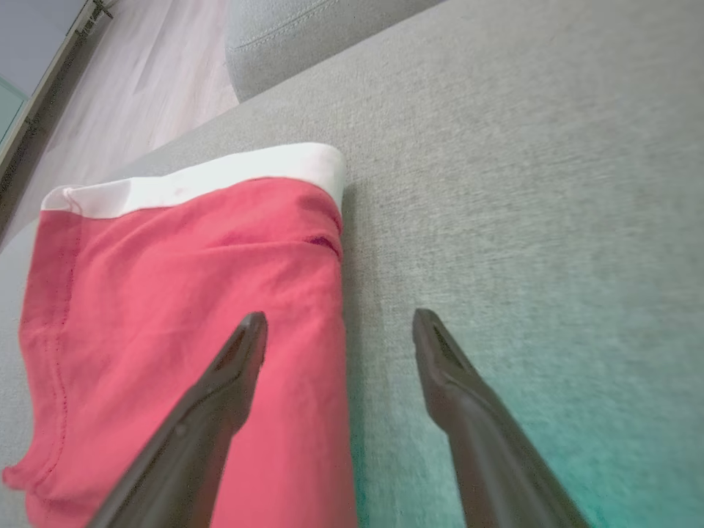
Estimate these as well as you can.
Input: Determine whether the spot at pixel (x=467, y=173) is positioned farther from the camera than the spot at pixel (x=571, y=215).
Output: yes
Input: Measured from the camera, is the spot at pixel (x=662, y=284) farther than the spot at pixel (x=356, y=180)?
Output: no
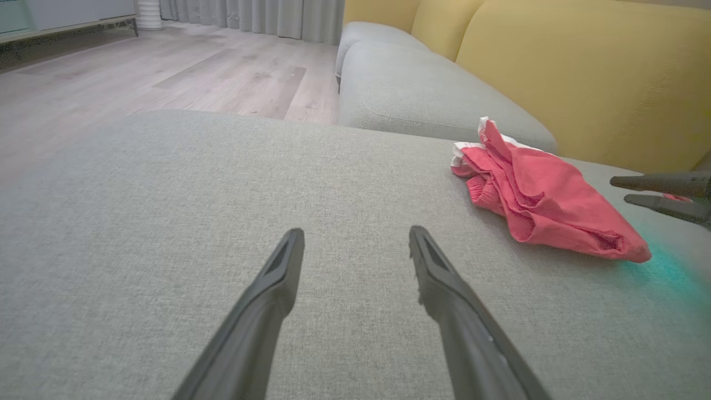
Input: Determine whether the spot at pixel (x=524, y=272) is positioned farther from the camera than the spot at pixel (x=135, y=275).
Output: yes
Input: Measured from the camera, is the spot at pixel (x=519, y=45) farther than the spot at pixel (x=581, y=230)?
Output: yes
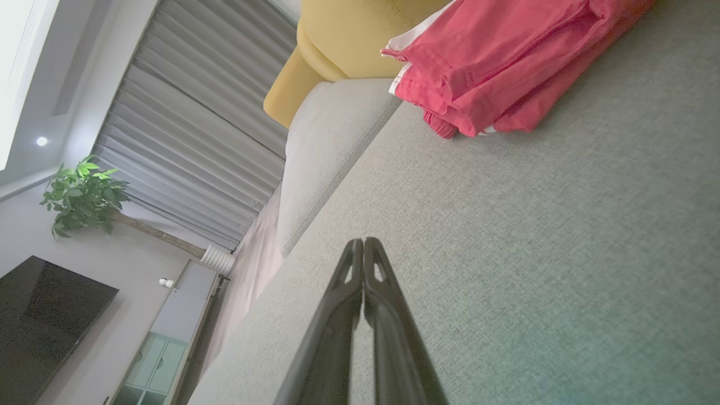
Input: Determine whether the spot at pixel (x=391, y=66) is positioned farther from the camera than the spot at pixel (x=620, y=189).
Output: yes
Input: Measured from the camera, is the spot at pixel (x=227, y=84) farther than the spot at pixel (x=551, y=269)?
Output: yes
